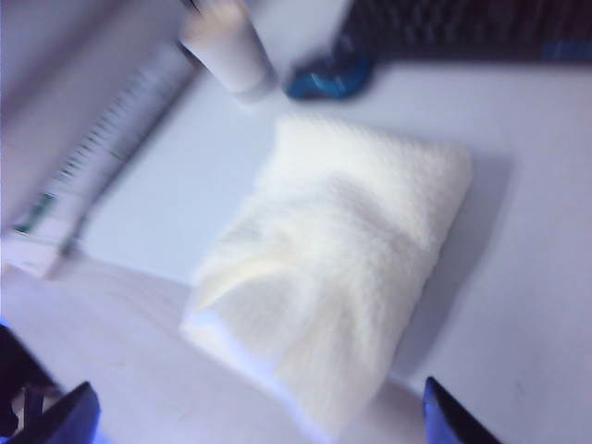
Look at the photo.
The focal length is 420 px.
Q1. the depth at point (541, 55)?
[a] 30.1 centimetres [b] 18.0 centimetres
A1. a

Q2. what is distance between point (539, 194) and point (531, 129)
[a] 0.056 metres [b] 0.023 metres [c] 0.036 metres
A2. a

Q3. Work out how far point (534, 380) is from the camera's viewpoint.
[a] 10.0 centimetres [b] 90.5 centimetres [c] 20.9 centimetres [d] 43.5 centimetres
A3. c

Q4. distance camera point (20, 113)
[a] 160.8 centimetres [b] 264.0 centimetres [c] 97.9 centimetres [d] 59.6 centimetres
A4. d

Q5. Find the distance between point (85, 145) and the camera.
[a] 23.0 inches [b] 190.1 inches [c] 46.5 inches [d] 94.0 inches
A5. a

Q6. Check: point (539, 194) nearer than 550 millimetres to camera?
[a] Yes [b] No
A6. a

